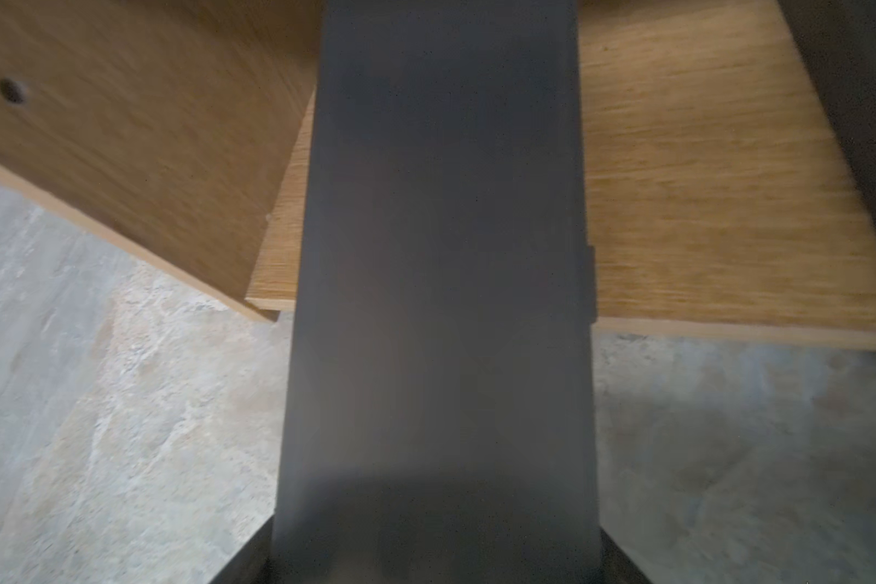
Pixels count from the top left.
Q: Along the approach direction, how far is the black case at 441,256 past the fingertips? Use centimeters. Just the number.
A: 2.3
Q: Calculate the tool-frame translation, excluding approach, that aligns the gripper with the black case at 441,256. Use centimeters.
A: left: 0.2, then up: 6.0
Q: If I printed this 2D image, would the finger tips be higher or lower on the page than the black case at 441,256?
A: lower
